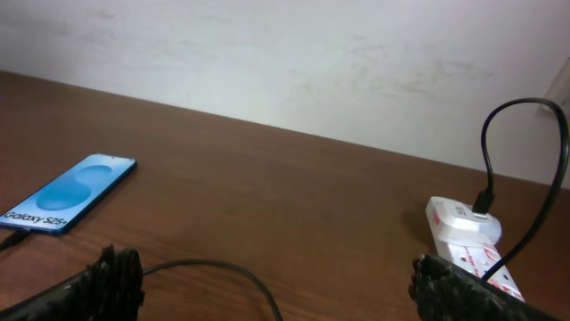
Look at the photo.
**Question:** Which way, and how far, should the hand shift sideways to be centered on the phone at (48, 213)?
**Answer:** 26.3 centimetres left, more or less.

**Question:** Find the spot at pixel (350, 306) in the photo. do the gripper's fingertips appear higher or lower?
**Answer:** The gripper's fingertips are higher in the photo.

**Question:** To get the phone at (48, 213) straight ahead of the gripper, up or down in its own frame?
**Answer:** In the end effector's frame, the vertical direction toward the phone at (48, 213) is down.

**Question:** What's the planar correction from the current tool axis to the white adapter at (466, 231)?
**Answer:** The gripper should go 20.8 centimetres right and 13.9 centimetres down.

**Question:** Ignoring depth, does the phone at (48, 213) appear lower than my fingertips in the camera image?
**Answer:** No.

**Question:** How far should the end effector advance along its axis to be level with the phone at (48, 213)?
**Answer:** 19.3 centimetres ahead.

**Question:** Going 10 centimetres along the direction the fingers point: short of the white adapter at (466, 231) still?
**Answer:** Yes.

